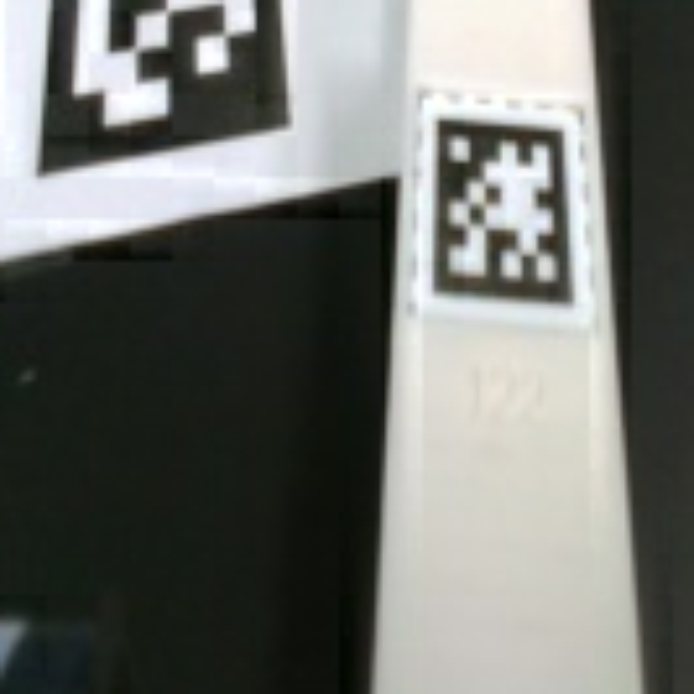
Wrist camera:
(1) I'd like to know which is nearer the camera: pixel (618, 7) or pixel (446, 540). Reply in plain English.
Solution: Pixel (446, 540) sits closer.
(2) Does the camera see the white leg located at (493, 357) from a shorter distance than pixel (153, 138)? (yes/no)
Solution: Yes.
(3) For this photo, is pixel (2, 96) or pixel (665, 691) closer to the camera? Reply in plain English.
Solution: pixel (665, 691)
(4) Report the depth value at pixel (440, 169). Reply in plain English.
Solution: Around 12.1 cm.
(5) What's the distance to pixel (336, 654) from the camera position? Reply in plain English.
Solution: Maybe 12.7 cm.
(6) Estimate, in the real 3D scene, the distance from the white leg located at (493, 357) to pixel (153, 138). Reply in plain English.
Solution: Around 8.5 cm.
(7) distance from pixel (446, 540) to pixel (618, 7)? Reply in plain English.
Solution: About 10.7 cm apart.
